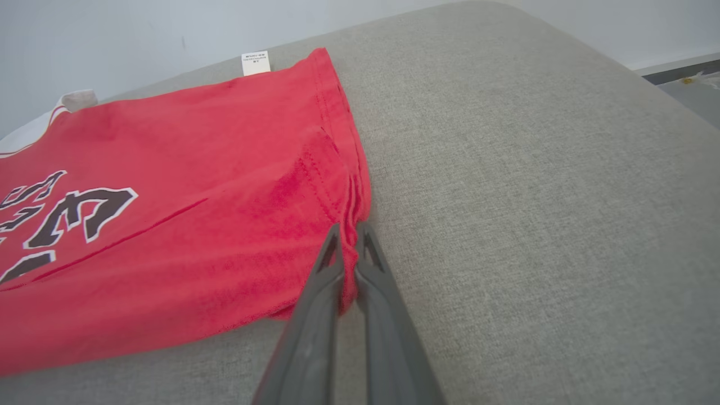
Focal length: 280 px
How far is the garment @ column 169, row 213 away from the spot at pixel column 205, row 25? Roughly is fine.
~44 centimeters

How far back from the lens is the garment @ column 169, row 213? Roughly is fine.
15 centimeters, roughly.

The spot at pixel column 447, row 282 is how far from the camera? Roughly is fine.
12 centimeters.

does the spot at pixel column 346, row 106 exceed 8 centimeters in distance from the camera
yes

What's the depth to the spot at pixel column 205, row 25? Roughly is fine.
Roughly 43 centimeters from the viewpoint.

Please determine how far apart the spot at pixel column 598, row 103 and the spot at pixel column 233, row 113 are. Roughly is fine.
Looks like 26 centimeters.

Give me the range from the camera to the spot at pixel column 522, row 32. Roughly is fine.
Depth: 26 centimeters.

